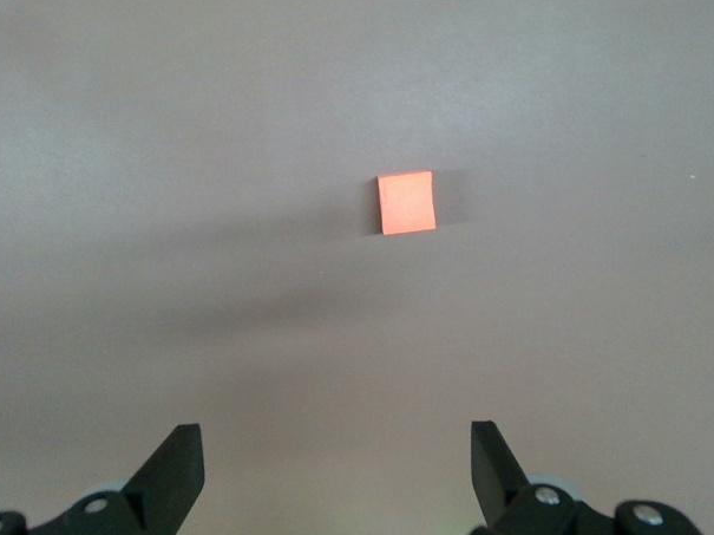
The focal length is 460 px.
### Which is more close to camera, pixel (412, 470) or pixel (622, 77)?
pixel (622, 77)

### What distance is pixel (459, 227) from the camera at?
It's about 564 mm away.

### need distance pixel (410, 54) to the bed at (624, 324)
This image doesn't seem to have a bed in it.

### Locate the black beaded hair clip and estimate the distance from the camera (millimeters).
There isn't a black beaded hair clip in this view.

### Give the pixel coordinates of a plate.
This image doesn't seem to have a plate in it.

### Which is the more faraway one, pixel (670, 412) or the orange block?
Pixel (670, 412).

